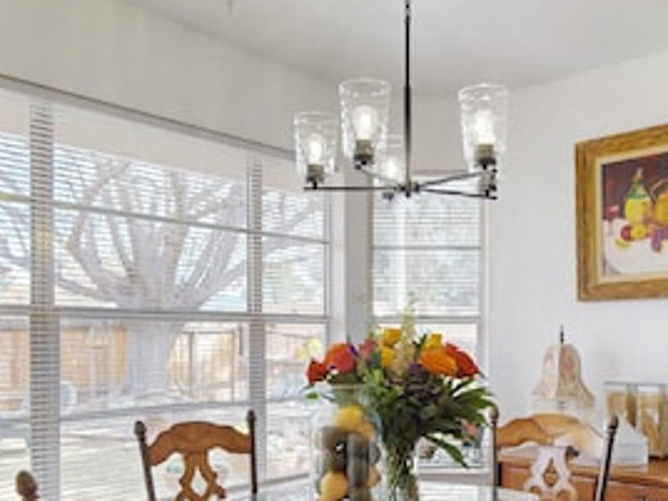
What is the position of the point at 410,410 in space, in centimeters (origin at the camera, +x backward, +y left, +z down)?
(-176, -19, 40)

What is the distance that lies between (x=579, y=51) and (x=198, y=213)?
1.79 metres

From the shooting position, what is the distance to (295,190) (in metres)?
3.56

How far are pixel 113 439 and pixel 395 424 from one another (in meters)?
1.45

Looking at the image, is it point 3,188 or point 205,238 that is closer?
point 3,188

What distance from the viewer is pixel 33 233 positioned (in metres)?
2.70

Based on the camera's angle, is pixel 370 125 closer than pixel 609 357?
Yes

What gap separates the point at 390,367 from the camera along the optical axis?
1.78 m

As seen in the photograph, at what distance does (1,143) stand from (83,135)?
0.98 feet

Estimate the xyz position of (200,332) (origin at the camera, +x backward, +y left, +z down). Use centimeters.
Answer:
(-311, 55, 36)

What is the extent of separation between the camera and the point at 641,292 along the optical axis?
3.05 meters

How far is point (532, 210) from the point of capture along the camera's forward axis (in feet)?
11.6

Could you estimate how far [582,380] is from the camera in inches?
123

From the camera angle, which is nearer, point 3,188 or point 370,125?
point 370,125

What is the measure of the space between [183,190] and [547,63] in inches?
67.5

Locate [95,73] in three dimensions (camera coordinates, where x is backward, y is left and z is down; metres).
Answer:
(-2.85, 0.84, -0.62)

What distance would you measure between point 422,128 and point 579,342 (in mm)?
1358

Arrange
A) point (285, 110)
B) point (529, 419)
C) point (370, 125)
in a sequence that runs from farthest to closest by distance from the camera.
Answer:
point (285, 110) → point (529, 419) → point (370, 125)

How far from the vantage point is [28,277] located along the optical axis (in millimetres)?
2660

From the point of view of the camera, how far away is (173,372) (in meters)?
3.00

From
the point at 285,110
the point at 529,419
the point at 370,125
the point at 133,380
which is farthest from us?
the point at 285,110

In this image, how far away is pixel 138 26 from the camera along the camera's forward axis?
299 centimetres

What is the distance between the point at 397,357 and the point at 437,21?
5.46 ft
